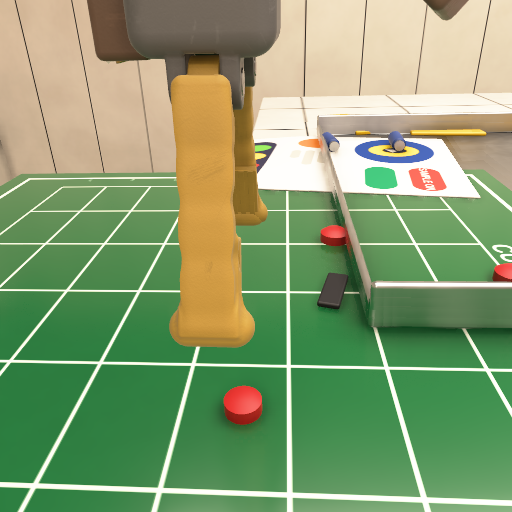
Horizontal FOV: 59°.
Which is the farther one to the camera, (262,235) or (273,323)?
(262,235)

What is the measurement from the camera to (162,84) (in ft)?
6.830

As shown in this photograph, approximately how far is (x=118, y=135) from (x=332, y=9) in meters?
1.127

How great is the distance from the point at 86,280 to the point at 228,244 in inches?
11.26

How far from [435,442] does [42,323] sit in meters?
0.283

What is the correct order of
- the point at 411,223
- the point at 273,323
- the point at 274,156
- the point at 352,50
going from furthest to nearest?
the point at 352,50
the point at 274,156
the point at 411,223
the point at 273,323

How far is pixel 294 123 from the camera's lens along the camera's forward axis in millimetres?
1016

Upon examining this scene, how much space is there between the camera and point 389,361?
0.977 ft

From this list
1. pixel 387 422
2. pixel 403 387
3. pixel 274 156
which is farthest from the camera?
pixel 274 156

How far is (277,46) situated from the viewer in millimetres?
1980

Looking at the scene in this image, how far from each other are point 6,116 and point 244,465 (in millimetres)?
2428

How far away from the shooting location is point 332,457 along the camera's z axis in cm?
23.4

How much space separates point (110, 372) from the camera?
0.970 feet

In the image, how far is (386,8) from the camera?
6.199 feet

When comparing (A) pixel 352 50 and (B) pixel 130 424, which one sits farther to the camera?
(A) pixel 352 50

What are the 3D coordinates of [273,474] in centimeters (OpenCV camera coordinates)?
(0.9, 10.9, 22.6)

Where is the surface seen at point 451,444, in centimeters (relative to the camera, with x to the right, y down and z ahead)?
(10.3, 9.9, 23.9)

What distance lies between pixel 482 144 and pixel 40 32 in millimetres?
1990

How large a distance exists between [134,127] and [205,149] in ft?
7.178

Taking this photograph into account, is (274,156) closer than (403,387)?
No

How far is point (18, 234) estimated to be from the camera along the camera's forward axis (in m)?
0.496

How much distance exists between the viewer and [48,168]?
2303 mm

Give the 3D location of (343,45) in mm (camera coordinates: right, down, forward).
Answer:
(379, -912, 1963)
